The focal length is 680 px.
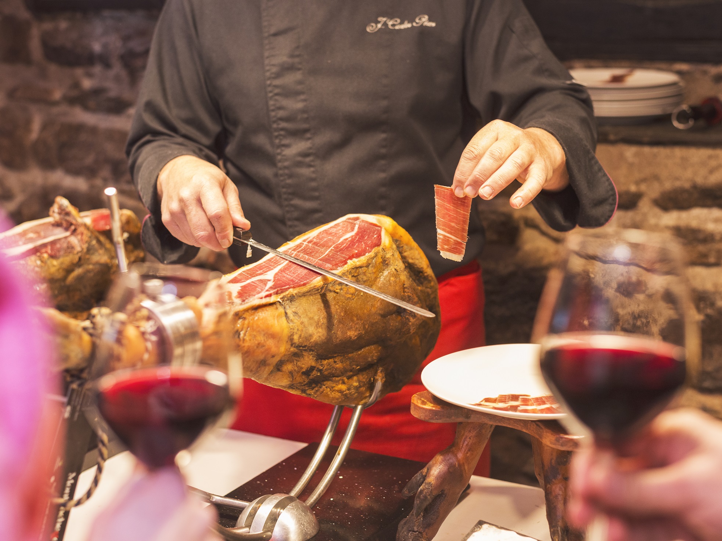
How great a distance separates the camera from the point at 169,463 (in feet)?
1.77

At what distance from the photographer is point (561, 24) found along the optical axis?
2.21 m

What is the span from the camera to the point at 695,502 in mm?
493

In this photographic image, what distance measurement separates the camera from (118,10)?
274 centimetres

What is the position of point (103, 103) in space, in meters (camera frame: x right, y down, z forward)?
(-1.09, -0.71, 2.88)

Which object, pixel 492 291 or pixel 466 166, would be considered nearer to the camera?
pixel 466 166

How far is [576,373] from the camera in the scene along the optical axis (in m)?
0.58

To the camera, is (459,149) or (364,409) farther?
(459,149)

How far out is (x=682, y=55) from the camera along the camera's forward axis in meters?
2.11

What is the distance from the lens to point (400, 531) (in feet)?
3.55

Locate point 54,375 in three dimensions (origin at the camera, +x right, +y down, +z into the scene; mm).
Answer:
(-201, 69, 446)

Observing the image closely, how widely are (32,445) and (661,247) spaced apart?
501 mm

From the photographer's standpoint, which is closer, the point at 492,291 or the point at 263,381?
the point at 263,381

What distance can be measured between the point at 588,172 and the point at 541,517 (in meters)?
0.69

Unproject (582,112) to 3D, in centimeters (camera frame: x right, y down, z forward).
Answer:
(48, -35, 150)

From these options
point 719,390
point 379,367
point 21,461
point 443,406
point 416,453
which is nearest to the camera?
point 21,461

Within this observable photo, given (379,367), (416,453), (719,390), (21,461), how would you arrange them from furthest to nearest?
(719,390) > (416,453) > (379,367) > (21,461)

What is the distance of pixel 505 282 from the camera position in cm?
230

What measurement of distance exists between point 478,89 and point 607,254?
1.12 meters

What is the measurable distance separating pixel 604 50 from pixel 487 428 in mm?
1568

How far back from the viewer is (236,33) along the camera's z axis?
5.41 feet

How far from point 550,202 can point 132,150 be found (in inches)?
41.3

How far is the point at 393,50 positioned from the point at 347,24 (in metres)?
0.12
